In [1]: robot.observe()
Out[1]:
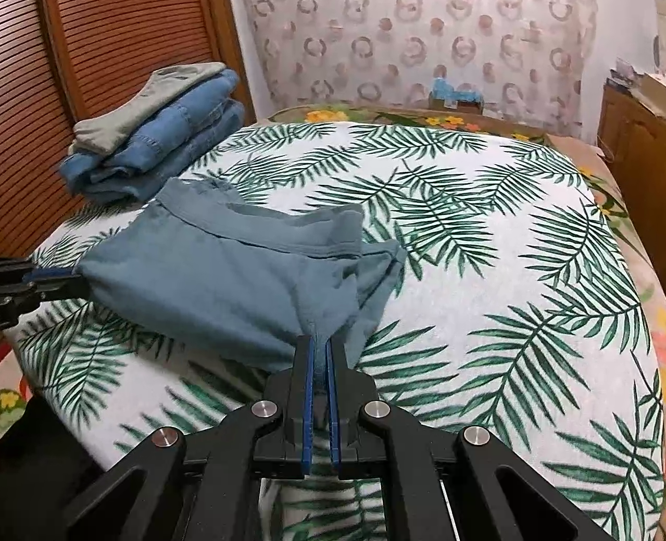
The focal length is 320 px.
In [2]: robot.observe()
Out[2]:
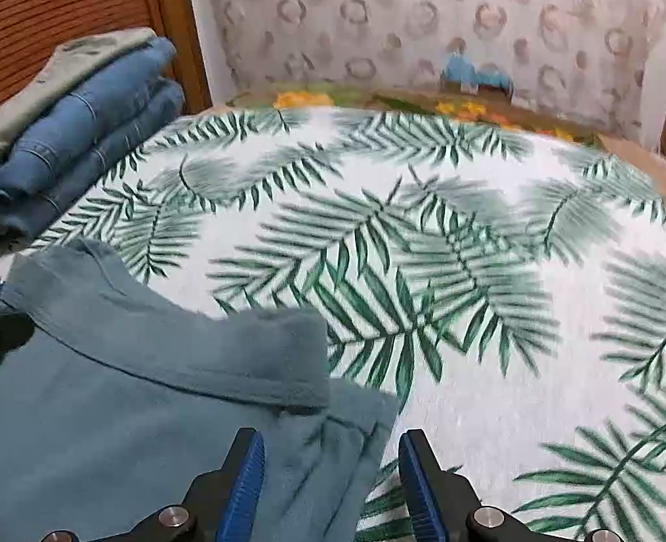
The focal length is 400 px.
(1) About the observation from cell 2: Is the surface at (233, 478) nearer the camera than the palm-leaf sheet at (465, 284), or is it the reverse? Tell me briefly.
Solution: The closer one is the surface at (233, 478).
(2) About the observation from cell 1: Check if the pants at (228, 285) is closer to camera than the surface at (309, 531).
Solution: no
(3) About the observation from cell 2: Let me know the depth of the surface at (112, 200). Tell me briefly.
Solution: It's about 329mm away.
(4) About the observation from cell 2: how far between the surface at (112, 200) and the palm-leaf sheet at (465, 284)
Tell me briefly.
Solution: Roughly 290mm in a straight line.
